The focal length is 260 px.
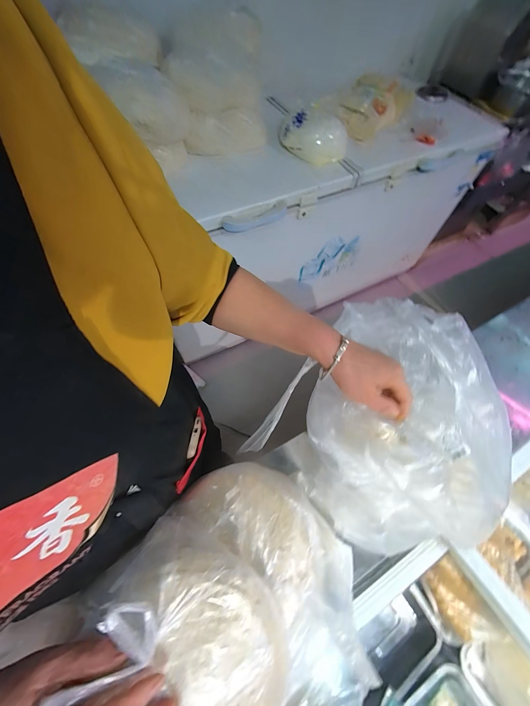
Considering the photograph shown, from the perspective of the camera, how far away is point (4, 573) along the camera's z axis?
6.00 inches

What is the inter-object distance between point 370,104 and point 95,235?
985mm

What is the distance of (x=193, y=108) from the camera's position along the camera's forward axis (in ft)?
2.369

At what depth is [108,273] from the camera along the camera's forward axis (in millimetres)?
156

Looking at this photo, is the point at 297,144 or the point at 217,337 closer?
the point at 297,144

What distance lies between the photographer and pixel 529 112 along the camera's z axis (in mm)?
1209

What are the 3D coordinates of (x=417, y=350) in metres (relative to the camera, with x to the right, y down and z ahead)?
(0.219, -0.004, 0.378)

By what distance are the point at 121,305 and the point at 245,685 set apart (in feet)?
1.115

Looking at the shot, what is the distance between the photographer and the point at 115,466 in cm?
18.7

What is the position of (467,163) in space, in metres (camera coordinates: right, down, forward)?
(0.791, -0.740, 1.027)

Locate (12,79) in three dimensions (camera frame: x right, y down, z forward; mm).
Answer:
(-108, -117, 112)

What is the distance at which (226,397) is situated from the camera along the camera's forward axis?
123.0 cm

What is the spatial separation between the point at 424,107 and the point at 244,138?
1.983 ft

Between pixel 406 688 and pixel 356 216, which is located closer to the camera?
pixel 406 688

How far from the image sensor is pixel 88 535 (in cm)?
19.0

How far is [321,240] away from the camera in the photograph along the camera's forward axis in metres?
0.938

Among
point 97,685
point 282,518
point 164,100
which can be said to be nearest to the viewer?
point 97,685

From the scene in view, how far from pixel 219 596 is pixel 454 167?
1.384 m

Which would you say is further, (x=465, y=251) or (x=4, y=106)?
(x=465, y=251)

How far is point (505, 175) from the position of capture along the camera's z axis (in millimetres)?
1376

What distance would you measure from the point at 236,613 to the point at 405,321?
395 mm

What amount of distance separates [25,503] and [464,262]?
1.997 m

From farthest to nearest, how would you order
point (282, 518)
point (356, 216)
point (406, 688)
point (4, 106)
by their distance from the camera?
point (356, 216) → point (406, 688) → point (282, 518) → point (4, 106)
